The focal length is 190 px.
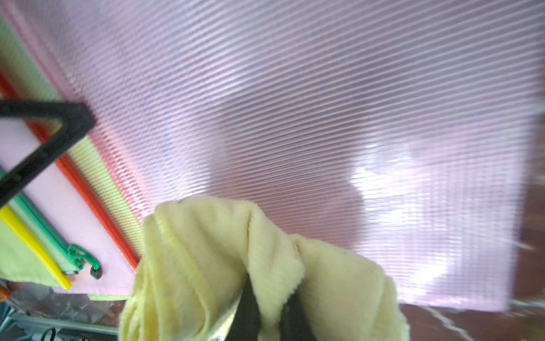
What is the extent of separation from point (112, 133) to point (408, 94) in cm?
18.1

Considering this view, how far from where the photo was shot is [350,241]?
0.414ft

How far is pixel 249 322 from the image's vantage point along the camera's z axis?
59 mm

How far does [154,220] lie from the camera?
87mm

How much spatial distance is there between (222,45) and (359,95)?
0.232ft

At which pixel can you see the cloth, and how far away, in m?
(206,266), 0.080 m

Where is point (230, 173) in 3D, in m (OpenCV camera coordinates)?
(-0.025, 0.003, 0.126)

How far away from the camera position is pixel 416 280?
0.127 meters

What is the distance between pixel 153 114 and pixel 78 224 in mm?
170

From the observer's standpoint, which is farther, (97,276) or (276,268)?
(97,276)

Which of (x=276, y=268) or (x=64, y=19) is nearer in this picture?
(x=276, y=268)

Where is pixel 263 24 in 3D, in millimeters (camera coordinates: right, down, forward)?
(-2, -61, 88)

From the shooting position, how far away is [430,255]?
116 millimetres

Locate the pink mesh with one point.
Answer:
(294,103)

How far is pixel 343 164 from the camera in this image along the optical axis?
106 millimetres

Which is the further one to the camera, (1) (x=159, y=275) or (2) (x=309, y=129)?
(2) (x=309, y=129)

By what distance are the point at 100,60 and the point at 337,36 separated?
5.30 inches

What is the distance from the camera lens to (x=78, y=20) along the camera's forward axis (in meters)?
0.107

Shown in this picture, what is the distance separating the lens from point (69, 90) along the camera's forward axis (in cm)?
12.9
